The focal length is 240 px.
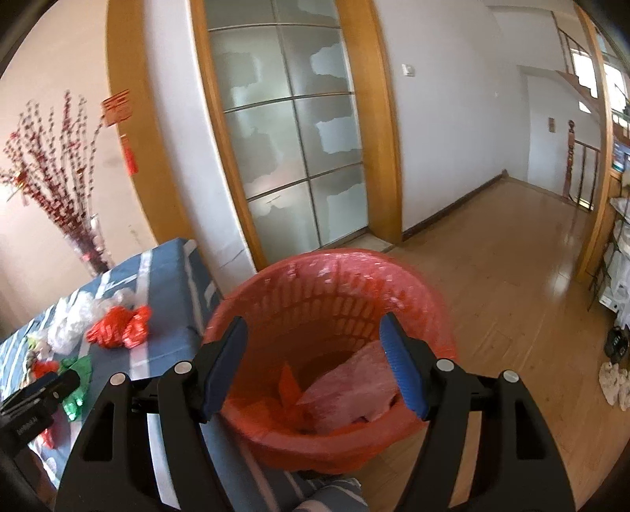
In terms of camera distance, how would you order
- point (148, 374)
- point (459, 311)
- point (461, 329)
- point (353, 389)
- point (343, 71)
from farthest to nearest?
1. point (343, 71)
2. point (459, 311)
3. point (461, 329)
4. point (353, 389)
5. point (148, 374)

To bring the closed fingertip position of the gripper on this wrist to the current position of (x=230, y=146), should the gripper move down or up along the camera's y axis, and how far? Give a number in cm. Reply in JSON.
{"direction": "up", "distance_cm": 45.9}

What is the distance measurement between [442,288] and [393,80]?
125.3cm

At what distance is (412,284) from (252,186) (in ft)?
3.788

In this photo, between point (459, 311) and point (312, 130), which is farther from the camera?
point (312, 130)

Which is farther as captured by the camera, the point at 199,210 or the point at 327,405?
the point at 199,210

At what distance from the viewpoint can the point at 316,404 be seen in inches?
13.27

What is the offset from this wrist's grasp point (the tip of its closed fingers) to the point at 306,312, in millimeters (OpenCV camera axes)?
(-13, 56, 268)

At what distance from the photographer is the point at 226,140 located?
0.815 m

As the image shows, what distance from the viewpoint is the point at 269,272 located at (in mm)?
346

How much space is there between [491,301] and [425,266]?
48.9cm

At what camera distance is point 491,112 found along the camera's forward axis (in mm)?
1842

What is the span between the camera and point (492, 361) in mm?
784

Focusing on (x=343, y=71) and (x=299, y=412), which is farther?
(x=343, y=71)

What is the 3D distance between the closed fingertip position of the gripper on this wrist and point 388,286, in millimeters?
220

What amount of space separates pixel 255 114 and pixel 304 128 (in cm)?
31.0

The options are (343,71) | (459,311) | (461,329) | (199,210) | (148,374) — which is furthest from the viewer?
(343,71)

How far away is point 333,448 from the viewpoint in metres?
0.139

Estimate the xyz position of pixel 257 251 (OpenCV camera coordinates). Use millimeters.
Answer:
(-257, -21, 1078)

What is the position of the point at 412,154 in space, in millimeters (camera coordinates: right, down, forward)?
(645, -670, 1411)

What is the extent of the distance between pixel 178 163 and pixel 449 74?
6.617 feet

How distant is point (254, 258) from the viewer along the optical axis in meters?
1.088

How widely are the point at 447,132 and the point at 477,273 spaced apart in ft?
3.652

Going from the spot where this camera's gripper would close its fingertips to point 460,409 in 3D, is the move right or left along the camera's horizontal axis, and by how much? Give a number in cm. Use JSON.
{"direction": "right", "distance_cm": 4.1}

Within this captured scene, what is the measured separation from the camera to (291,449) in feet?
0.466

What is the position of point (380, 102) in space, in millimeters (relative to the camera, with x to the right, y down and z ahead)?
(386, -887, 1171)

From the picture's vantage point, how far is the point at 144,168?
0.682 m
